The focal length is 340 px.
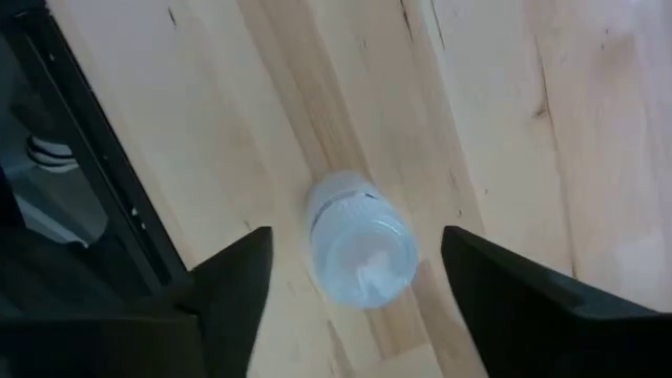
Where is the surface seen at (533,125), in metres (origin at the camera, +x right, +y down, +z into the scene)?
(0.094, -0.030, 0.159)

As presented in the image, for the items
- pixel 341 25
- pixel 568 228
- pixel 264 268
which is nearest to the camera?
pixel 264 268

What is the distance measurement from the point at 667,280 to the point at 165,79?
0.271 metres

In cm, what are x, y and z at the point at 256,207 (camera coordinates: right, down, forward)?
(-3.6, 0.8, 16.0)

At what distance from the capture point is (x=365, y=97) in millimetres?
152

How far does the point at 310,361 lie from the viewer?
18.1 centimetres

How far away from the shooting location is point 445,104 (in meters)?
0.155

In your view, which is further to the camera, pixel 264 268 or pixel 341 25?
pixel 341 25

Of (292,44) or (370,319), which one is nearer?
(292,44)

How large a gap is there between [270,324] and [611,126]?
193 mm

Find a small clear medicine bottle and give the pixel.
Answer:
(357, 252)

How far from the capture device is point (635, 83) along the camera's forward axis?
157 millimetres

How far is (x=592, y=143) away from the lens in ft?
0.534

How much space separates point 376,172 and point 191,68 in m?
0.093

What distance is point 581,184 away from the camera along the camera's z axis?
6.58 inches

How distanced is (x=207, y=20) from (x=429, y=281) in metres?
0.159

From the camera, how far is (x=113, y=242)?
170mm

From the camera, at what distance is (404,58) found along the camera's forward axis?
0.489 feet
